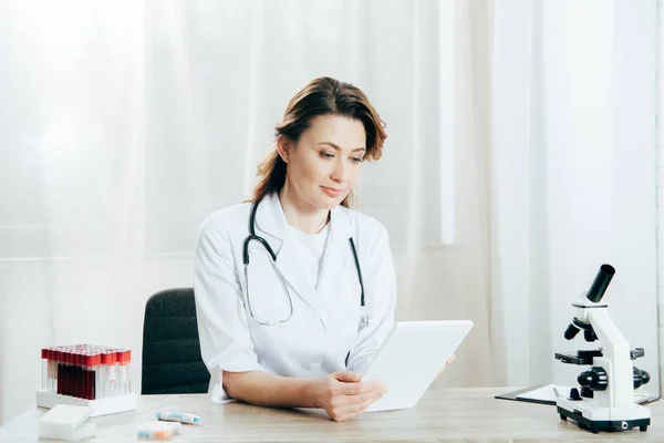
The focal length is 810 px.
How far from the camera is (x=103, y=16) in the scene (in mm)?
3041

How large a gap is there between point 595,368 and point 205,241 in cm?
96

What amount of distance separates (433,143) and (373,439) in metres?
1.83

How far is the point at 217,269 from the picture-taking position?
78.1 inches

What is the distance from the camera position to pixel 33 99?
303cm

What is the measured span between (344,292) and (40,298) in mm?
1427

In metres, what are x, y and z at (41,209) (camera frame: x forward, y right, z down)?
(3.01, -1.07, -0.04)

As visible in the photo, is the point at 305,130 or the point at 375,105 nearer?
the point at 305,130

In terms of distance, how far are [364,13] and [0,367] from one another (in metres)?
1.91

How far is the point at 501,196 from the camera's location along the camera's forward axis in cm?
319

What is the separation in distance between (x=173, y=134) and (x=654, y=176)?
1834 millimetres

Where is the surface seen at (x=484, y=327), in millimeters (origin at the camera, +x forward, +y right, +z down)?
(3139, 587, 408)

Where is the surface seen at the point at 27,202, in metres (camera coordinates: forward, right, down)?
(3.01, -1.13, -0.07)

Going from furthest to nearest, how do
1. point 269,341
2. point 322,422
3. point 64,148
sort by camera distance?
point 64,148
point 269,341
point 322,422

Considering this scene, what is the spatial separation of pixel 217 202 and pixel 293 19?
2.49ft

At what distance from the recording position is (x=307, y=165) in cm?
206

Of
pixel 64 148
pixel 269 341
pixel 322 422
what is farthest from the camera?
pixel 64 148

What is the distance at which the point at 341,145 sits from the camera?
2.05 metres

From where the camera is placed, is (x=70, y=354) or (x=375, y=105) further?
(x=375, y=105)

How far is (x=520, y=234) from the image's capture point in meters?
3.19

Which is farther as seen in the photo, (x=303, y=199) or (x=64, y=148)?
(x=64, y=148)

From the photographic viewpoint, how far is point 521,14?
10.3 feet

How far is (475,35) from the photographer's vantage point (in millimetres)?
3195
